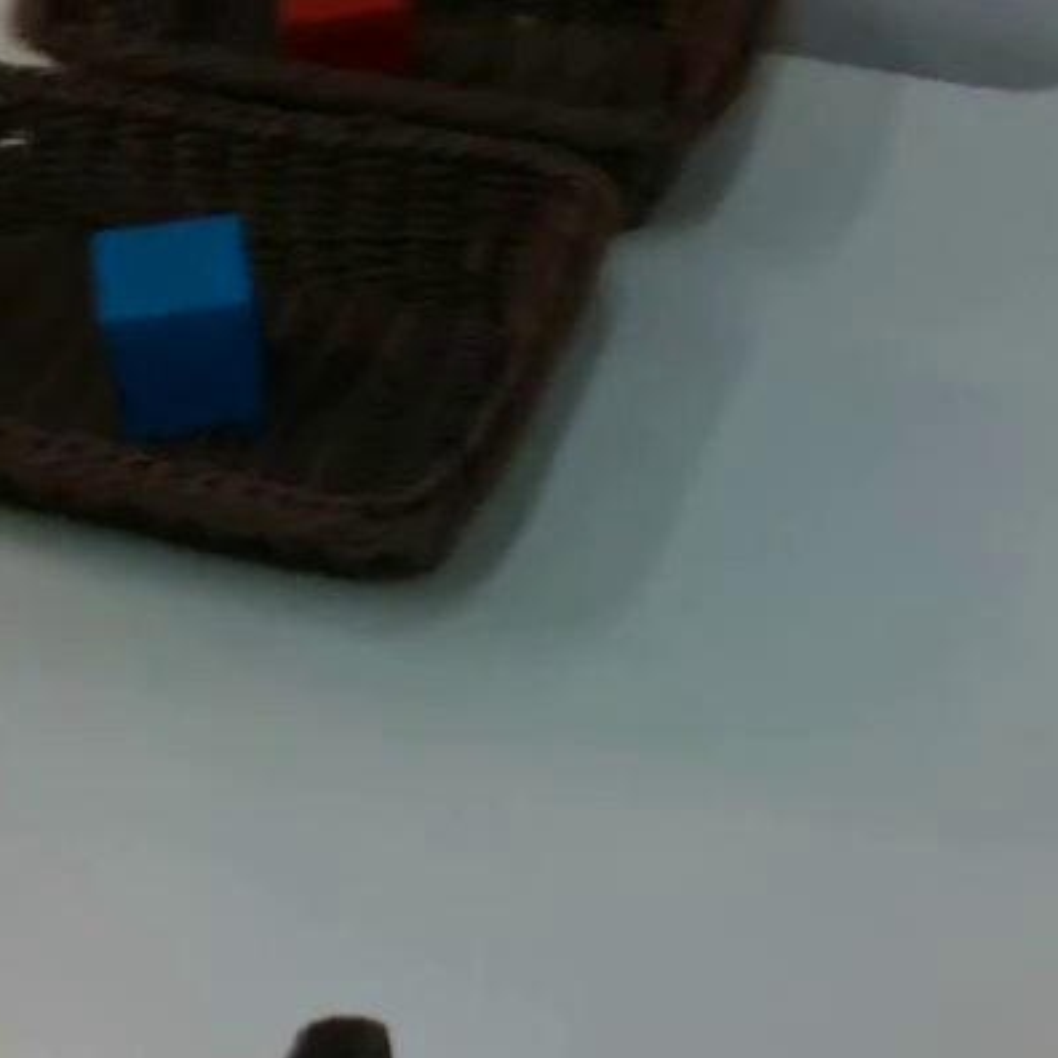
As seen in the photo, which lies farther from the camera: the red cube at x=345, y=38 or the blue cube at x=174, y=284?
the red cube
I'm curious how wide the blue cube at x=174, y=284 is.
2 in
